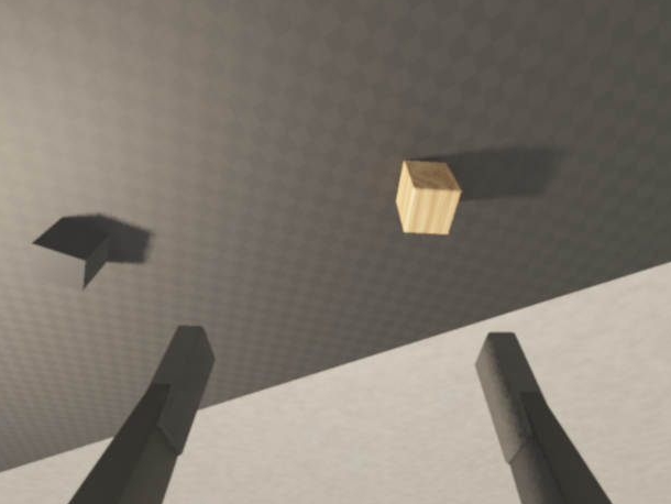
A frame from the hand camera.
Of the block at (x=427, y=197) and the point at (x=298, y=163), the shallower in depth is the block at (x=427, y=197).
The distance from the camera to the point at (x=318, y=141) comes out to 0.224 metres.
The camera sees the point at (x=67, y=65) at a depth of 0.198 metres.
